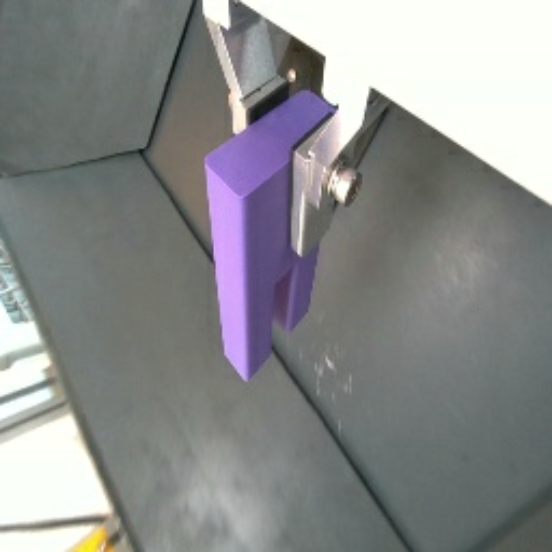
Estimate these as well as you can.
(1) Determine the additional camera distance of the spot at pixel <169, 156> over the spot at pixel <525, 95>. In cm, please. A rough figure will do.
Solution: 42
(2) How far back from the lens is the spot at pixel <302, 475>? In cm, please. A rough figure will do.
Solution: 34
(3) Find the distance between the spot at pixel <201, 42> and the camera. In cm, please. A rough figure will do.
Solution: 42
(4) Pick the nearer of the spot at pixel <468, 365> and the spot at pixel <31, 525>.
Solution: spot at pixel <468, 365>
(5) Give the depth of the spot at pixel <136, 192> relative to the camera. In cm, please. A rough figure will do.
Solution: 48
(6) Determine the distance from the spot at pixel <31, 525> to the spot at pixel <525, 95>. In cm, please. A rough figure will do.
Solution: 50
